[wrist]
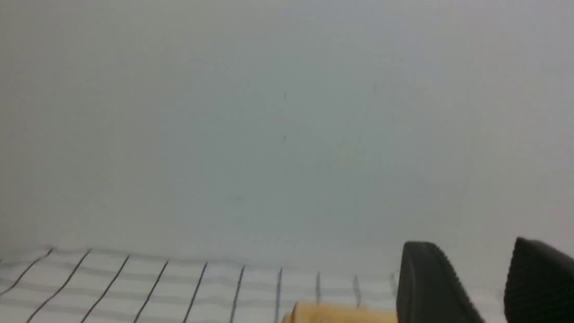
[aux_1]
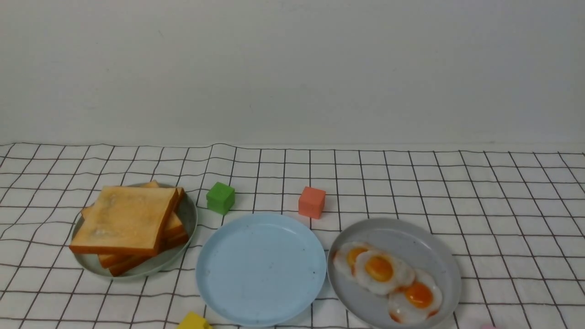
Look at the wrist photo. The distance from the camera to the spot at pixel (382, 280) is 58.7 cm.
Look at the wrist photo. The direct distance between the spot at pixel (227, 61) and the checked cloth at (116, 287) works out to 28.1 cm.
